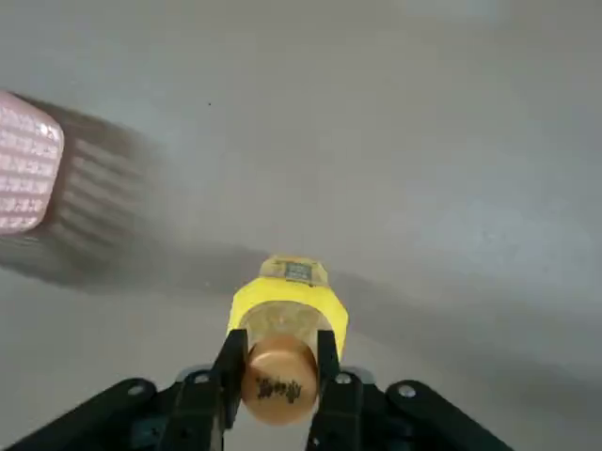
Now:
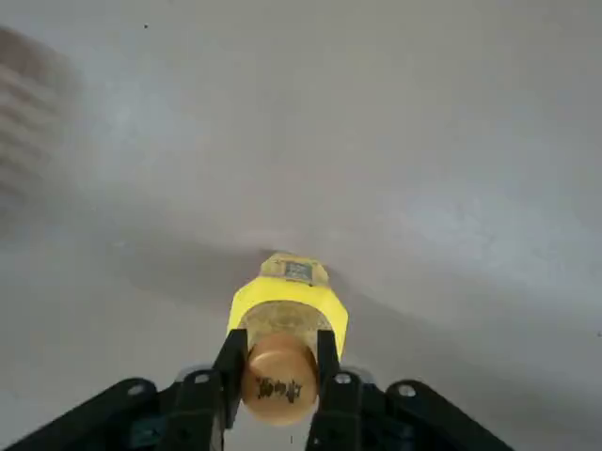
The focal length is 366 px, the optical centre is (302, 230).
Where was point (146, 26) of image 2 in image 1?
[209, 103]
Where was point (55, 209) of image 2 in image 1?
[150, 259]
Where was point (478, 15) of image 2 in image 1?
[481, 65]
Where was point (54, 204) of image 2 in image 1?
[149, 255]
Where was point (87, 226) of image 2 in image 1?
[178, 270]
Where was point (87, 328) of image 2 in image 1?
[185, 353]
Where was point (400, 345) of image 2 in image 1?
[443, 344]
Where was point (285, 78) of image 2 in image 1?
[327, 134]
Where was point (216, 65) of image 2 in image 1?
[270, 129]
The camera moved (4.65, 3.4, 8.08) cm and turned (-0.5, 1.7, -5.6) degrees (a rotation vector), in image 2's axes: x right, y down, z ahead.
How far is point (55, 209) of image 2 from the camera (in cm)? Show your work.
Match in image 1: (150, 259)
Lens distortion: small
Without the rotation = (150, 259) rotated by (0.5, -1.7, 5.6) degrees = (135, 240)
Shift in x = 135 - 55 = 80 px
Pixels from centre = 135 - 302 = -167 px
Depth = (focal length * move right - pixels from centre * move ahead) / shift = (366 * 4.65 - (-167) * 8.08) / 80 = (1701.9 - (-1349.36)) / 80 = 3051.26 / 80 = 38.1 cm
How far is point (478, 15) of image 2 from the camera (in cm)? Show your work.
Match in image 1: (481, 65)
Lens distortion: small
Without the rotation = (481, 65) rotated by (0.5, -1.7, 5.6) degrees = (484, 81)
Shift in y = 81 - 15 = 66 px
Pixels from centre = 81 - 230 = -149 px
Depth = (focal length * move down - pixels from centre * move ahead) / shift = (366 * 3.4 - (-149) * 8.08) / 66 = (1244.4 - (-1203.92)) / 66 = 2448.32 / 66 = 37.1 cm
